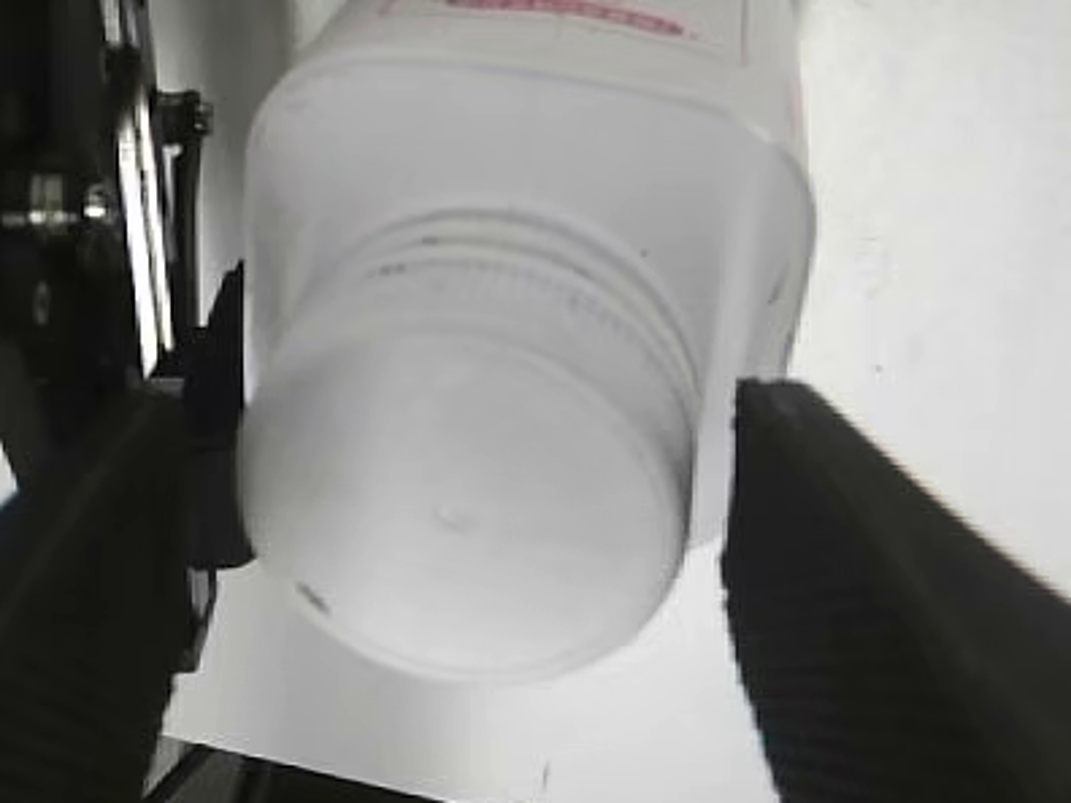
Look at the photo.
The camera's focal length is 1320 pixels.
Teleop here, how wide is the cap at (480, 512) so I can set the jaws?
Options: 0.040 m | 0.082 m
0.040 m
Please tell me the depth of the cap at (480, 512) as seen from the camera.
Options: 0.072 m | 0.115 m
0.115 m
